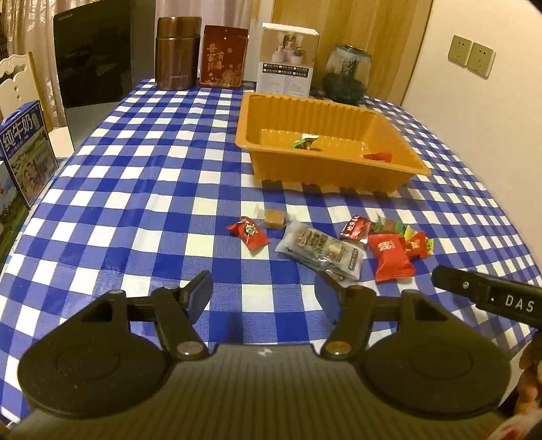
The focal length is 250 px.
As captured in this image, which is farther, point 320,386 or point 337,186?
point 337,186

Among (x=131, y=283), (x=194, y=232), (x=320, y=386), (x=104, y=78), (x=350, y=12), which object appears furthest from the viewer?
(x=104, y=78)

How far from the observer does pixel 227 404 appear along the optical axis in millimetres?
41

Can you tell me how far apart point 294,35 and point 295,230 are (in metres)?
0.48

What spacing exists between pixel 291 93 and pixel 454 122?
0.48m

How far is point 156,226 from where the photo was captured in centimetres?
25.2

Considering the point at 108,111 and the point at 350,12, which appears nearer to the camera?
the point at 350,12

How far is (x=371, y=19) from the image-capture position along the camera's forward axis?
0.54 meters

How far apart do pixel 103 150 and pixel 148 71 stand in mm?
590

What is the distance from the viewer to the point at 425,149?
0.53 meters

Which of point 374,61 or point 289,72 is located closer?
point 289,72

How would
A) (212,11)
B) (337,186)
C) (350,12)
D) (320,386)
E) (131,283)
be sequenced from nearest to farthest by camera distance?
(320,386), (131,283), (337,186), (350,12), (212,11)

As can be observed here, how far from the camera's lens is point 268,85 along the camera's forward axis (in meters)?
0.56

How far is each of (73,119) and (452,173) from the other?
1.21 metres

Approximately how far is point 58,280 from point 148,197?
5.74 inches

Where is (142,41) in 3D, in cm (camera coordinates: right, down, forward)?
(-41.8, -59.0, 64.1)

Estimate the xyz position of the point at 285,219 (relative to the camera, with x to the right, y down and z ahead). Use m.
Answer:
(0.024, 0.007, 0.288)

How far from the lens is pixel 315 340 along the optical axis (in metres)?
0.19

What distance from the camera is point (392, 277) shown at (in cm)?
23.2

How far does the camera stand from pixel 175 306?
0.08 m

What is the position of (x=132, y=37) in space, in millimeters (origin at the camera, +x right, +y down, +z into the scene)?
(-412, -550, 564)

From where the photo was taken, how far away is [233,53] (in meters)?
0.52

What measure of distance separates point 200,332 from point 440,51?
914mm
